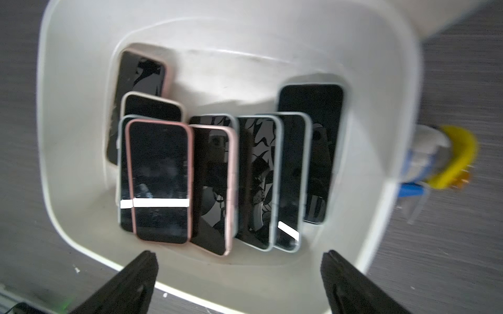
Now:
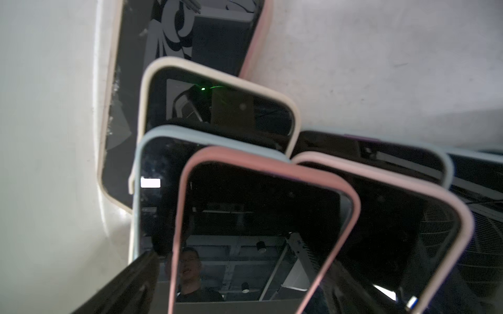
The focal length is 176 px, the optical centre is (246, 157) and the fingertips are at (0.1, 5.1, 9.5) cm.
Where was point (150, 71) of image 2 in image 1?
[124, 97]
